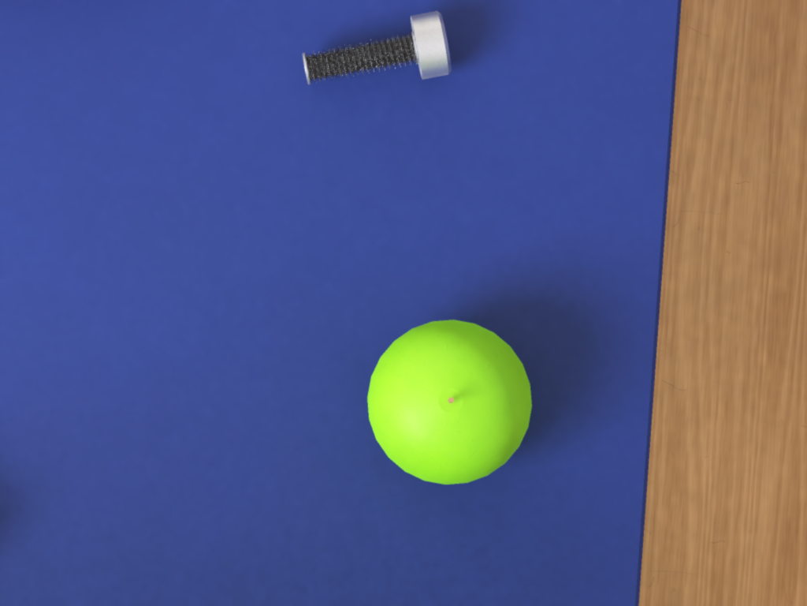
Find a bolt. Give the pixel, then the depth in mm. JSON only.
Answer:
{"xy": [414, 46], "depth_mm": 796}

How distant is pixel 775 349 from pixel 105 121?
0.84 metres

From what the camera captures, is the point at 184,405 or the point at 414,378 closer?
the point at 414,378

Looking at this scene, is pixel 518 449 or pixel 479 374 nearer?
pixel 479 374

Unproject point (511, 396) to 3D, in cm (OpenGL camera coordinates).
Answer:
(4.7, -4.1, -74.7)

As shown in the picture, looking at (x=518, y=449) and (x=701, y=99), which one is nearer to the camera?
(x=518, y=449)

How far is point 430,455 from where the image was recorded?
2.440 feet

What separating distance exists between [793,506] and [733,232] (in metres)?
0.25

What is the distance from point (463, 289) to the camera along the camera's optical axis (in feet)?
2.66

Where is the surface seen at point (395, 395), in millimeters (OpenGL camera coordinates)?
(-4, -41, -745)

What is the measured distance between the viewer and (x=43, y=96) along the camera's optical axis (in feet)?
2.69

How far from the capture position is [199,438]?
2.644 ft

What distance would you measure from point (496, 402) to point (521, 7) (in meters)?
0.20

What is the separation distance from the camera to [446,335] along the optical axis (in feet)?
2.46

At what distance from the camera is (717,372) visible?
1497 millimetres

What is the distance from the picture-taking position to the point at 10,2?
2.701 feet

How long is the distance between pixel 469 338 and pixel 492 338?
0.045ft

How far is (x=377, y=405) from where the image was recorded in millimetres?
754
